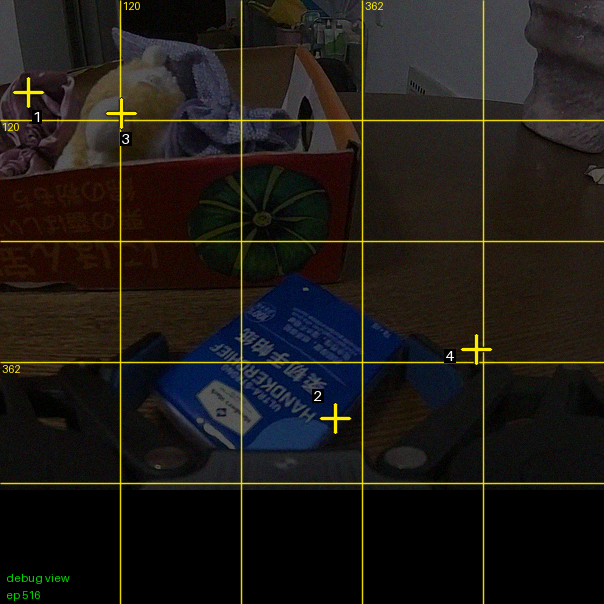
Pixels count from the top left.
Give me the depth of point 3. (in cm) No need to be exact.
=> Approximately 15 cm.
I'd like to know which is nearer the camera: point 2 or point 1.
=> Point 2.
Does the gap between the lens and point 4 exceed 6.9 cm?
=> Yes.
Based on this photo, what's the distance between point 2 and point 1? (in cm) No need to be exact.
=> Approximately 23 cm.
